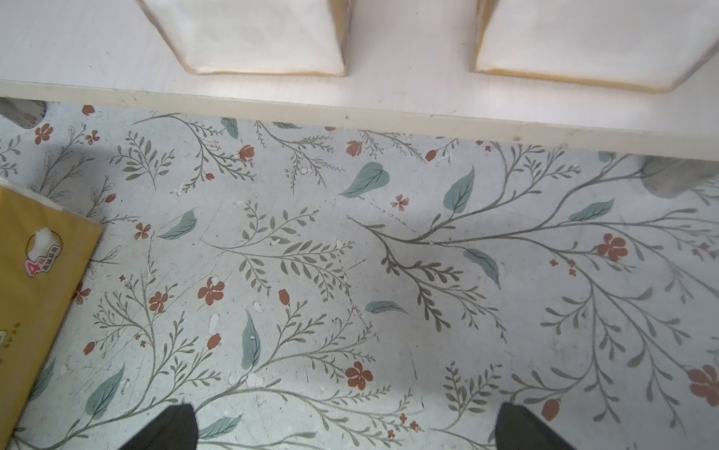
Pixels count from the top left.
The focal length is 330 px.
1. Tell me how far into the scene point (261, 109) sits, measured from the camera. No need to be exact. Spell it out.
seventeen centimetres
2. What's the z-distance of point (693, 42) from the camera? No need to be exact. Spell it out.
thirteen centimetres
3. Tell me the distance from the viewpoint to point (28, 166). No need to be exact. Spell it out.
twenty-five centimetres
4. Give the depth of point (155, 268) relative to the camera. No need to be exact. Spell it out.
twenty-one centimetres
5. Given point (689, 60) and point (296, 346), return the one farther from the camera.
point (296, 346)
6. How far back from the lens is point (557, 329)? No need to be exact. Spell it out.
nineteen centimetres
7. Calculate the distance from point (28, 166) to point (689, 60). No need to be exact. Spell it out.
forty-one centimetres
